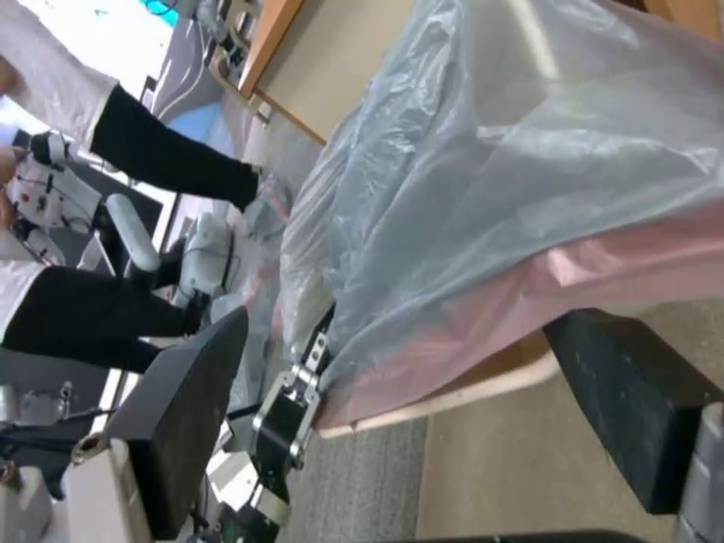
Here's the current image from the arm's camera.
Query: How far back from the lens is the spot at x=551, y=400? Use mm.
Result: 489
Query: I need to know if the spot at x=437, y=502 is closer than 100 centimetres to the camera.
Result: Yes
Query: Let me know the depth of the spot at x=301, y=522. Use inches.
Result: 34.1
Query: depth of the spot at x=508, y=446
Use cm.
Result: 51.9
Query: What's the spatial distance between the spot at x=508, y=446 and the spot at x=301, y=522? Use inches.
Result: 22.1
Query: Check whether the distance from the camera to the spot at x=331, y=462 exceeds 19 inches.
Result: Yes
